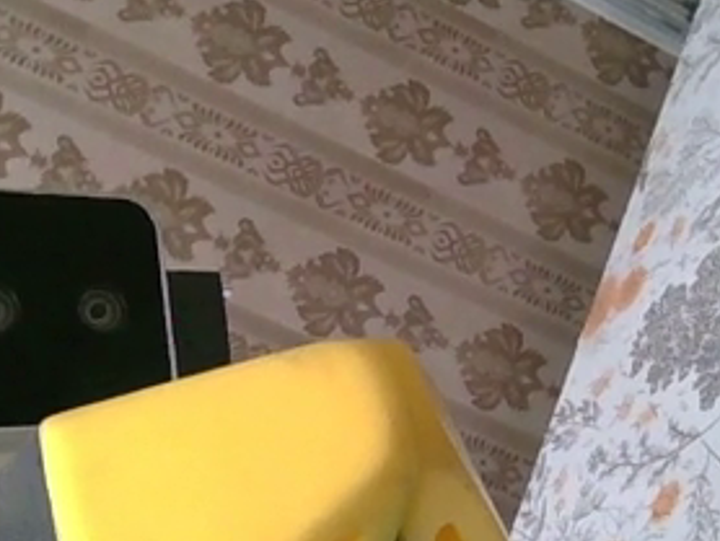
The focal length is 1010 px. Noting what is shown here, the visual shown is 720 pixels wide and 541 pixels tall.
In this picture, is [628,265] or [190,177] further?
[190,177]

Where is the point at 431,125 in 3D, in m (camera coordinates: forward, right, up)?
(0.782, 0.054, 0.108)

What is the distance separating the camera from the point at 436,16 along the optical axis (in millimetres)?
799

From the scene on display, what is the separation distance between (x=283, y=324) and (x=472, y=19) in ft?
0.927

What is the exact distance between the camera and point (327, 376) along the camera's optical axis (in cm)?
9.3

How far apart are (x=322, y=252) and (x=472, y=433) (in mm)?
173

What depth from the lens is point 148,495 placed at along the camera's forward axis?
9.4cm

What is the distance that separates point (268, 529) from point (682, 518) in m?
0.410

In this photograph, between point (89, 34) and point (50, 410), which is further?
point (89, 34)

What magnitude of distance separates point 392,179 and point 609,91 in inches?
7.79

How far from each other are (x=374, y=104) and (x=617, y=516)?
1.250ft

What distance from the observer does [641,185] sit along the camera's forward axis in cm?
69.9

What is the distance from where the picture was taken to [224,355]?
7.45 inches

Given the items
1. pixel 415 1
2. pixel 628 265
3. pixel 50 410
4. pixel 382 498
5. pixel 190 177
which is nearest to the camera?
pixel 382 498

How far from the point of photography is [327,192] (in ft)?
2.471

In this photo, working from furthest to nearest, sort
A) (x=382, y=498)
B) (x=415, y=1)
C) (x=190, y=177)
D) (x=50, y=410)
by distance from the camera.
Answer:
(x=415, y=1), (x=190, y=177), (x=50, y=410), (x=382, y=498)

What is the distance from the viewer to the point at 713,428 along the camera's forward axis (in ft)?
1.530

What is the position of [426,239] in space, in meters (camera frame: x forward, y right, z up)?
(0.763, 0.050, 0.022)

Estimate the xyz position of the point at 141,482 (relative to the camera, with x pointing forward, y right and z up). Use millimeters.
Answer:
(95, -21, -20)

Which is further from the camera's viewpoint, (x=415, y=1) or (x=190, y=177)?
(x=415, y=1)

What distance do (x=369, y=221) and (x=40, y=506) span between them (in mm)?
656

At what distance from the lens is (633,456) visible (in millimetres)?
531

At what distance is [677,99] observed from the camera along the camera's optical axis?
0.706 m
